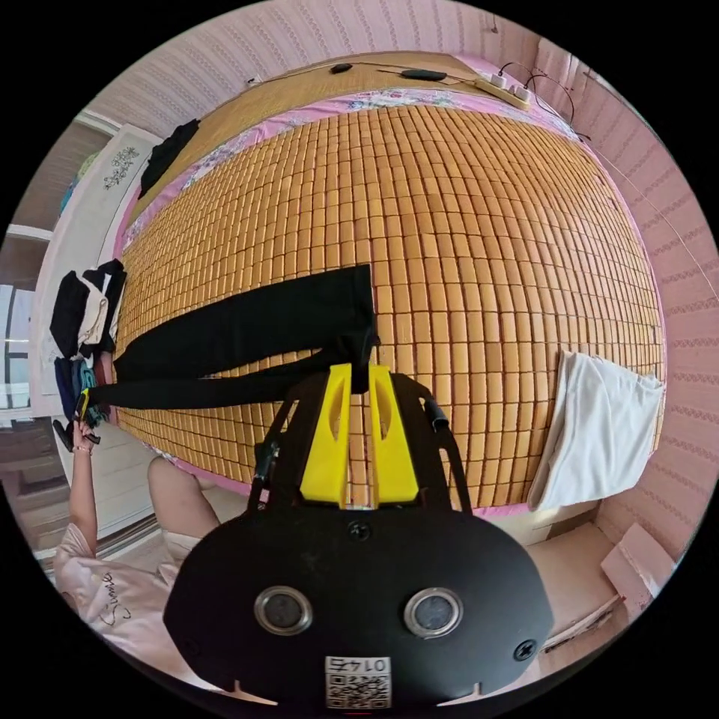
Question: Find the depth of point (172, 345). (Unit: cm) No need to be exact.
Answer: Maybe 33 cm.

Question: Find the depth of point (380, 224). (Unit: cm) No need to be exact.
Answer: Maybe 28 cm.

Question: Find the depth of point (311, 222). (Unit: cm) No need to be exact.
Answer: Maybe 30 cm.

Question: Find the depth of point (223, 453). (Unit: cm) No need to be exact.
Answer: Maybe 35 cm.

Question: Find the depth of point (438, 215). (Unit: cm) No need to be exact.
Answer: Maybe 26 cm.

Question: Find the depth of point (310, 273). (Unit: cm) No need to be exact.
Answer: Maybe 30 cm.

